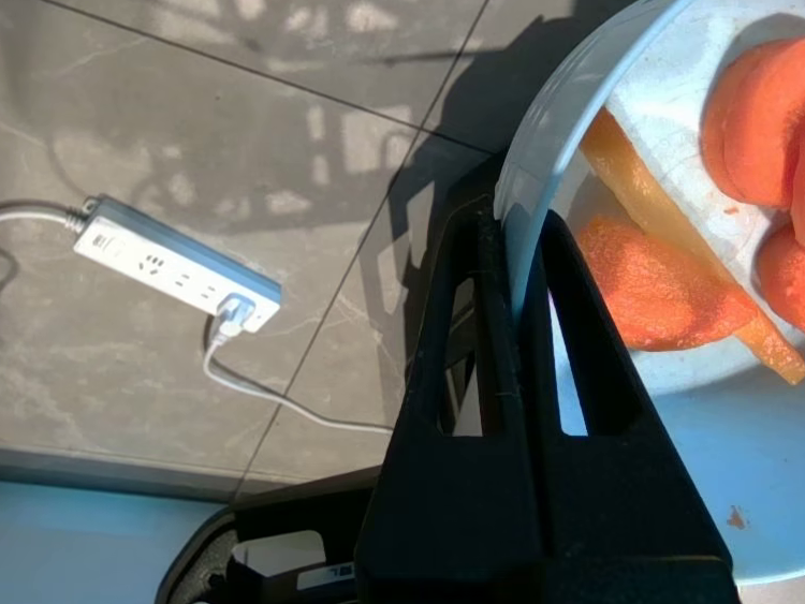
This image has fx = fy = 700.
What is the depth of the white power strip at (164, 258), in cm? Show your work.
True size: about 20.4 cm
Opposite edges: (86, 222), (276, 310)
Size in pixels = sqrt((276 - 86)^2 + (310 - 222)^2) = 209 px
Depth = focal length * true size / size in pixels = 700 * 20.4 / 209 = 68.3 cm
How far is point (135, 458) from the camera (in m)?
0.92
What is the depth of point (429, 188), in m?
0.71
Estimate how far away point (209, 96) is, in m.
0.61
